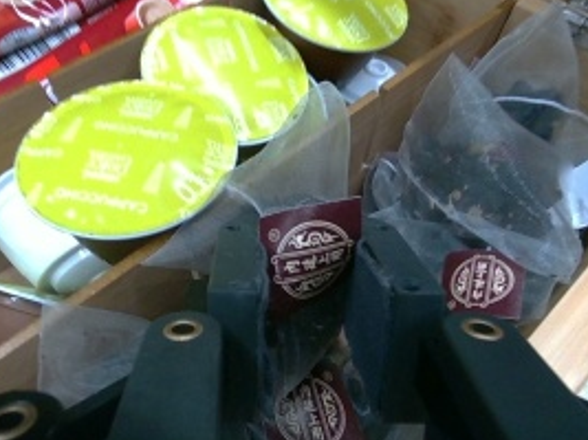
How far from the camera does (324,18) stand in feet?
0.515

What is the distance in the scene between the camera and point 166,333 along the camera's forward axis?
0.220 feet

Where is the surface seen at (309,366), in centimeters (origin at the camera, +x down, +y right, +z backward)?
(2.6, 0.3, -8.7)

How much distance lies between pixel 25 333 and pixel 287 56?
0.369ft

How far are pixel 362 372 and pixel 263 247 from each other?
28 mm

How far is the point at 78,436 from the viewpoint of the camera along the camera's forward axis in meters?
0.061

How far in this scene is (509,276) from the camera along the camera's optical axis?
4.71 inches

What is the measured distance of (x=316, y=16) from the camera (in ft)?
0.514

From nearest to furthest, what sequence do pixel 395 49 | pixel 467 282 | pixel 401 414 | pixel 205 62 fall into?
pixel 401 414
pixel 467 282
pixel 205 62
pixel 395 49

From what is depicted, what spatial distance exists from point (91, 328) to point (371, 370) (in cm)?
5.1

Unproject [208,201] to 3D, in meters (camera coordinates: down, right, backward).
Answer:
(-0.004, -0.019, -0.105)

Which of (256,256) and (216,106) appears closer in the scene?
(256,256)

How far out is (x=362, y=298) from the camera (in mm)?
86

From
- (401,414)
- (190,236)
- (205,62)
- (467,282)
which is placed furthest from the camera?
(205,62)

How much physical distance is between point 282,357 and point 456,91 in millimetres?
84

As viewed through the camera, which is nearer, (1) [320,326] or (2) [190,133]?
(1) [320,326]

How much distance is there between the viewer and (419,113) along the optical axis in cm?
13.6

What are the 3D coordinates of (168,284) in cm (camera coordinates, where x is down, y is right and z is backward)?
(1.3, -2.5, -9.5)

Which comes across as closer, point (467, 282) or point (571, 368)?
point (571, 368)

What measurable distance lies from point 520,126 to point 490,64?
27mm

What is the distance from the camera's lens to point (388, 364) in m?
0.076

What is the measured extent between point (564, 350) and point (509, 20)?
0.120 metres

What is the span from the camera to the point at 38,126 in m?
0.116
